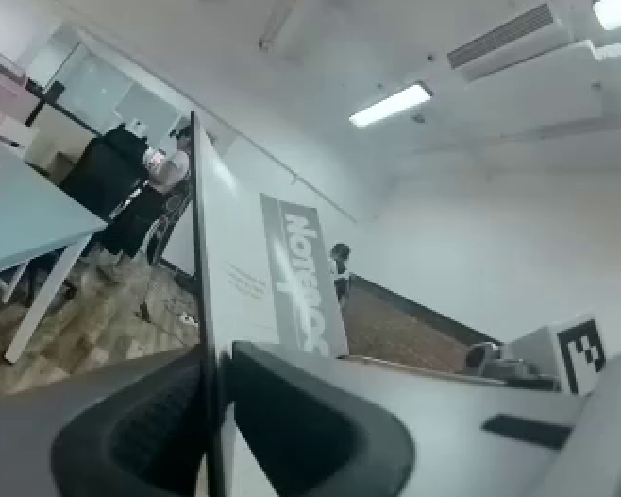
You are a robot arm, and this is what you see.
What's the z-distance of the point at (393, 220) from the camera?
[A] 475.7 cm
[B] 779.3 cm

A

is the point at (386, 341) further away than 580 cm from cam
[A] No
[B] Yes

A

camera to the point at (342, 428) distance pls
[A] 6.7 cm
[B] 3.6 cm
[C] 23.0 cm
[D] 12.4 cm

A

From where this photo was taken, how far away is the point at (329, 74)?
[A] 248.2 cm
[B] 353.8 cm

B

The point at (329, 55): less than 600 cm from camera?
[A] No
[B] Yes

B

